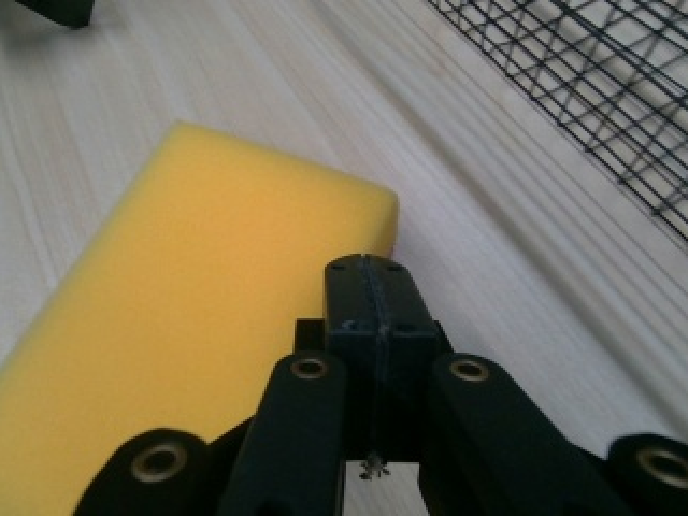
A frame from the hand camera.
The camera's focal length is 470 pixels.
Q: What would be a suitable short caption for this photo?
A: A black gripper beside a yellow sponge on a light wood-grain surface.
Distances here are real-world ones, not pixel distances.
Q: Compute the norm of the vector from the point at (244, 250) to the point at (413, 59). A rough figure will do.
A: 11 cm
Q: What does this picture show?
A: A closed black robotic gripper is held over a pale wood-grain surface beside a yellow sponge, with part of a black wire mesh object in the upper right.
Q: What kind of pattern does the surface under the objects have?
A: It has a pale, streaky wood-grain pattern.
